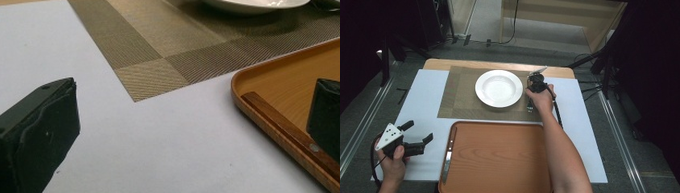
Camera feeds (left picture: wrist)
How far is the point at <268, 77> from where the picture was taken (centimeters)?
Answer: I'd estimate 23.1 cm.
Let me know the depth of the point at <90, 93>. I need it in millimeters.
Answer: It's about 202 mm away.
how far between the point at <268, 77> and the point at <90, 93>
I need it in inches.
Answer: Around 6.6 in, point to point.
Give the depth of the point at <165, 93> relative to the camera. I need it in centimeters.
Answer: Around 20.8 cm.
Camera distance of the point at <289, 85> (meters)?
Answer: It's 0.223 m away.
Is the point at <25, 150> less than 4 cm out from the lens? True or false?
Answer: False
